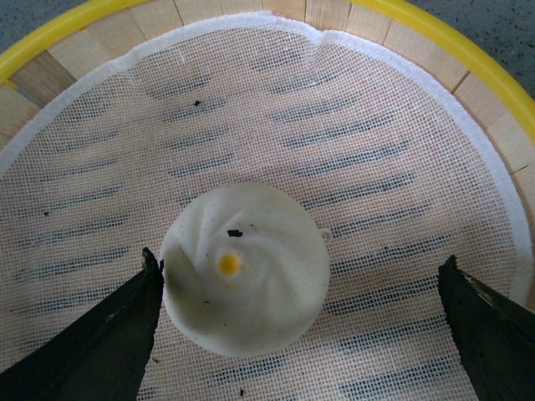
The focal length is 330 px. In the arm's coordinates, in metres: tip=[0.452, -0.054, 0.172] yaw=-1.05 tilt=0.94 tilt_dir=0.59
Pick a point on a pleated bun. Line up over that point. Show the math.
Pleated bun: pixel (242, 266)
Going straight down, the gripper lands at: (296, 275)
Offset right in the image ≈ -0.015 m
Offset up in the image ≈ 0.000 m
Image right, in the arm's axes = (cos(yaw), sin(yaw)) = (cos(-1.05), sin(-1.05)) = (0.498, -0.867)
Image up, in the arm's axes = (-sin(yaw), cos(yaw)) = (0.867, 0.498)
Move = offset right × image right + offset up × image up = -0.015 × (0.498, -0.867) + 0.000 × (0.867, 0.498) = (-0.007, 0.013) m
New position = tip + move = (0.452, -0.054) + (-0.007, 0.013) = (0.445, -0.041) m
Length of the move = √((-0.007)² + 0.013²) = 0.015 m
Lined up before moving (within 0.02 m)? 0.015 < 0.02, so yes
